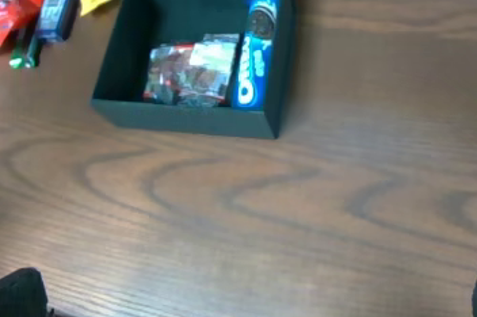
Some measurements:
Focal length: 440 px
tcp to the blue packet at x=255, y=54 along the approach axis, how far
Approx. 41.9 centimetres
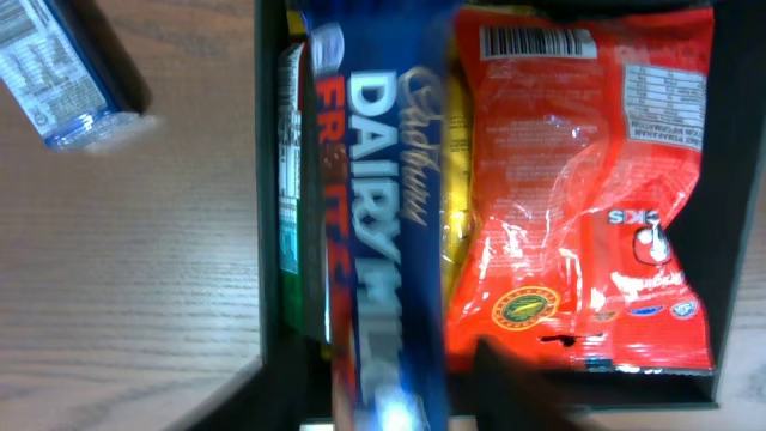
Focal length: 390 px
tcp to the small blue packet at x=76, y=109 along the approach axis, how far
Approx. 10.8 centimetres
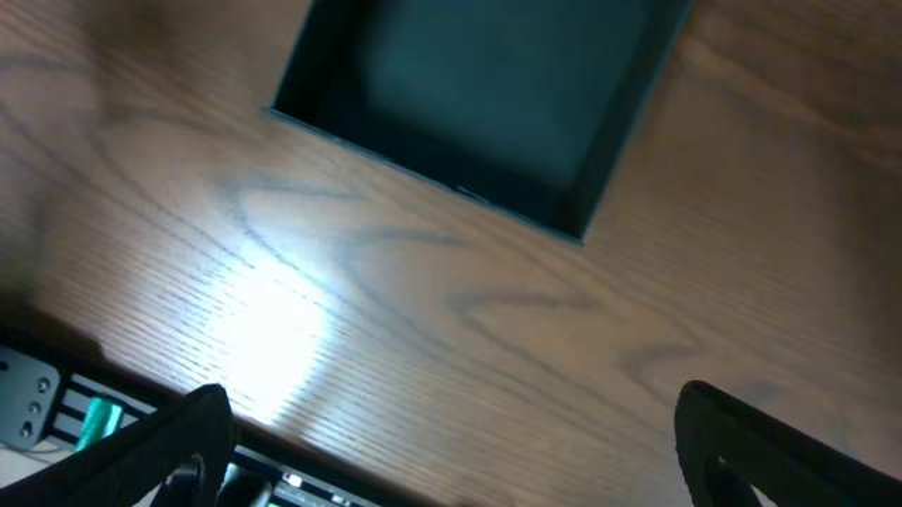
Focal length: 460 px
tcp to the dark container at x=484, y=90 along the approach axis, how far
Approx. 27.8 centimetres
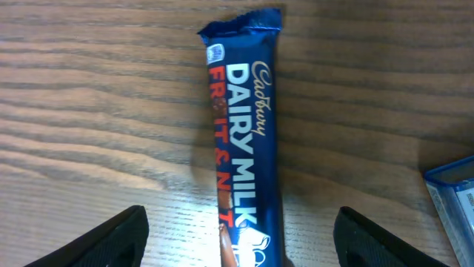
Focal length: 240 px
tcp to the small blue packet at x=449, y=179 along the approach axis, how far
Approx. 1.2 centimetres
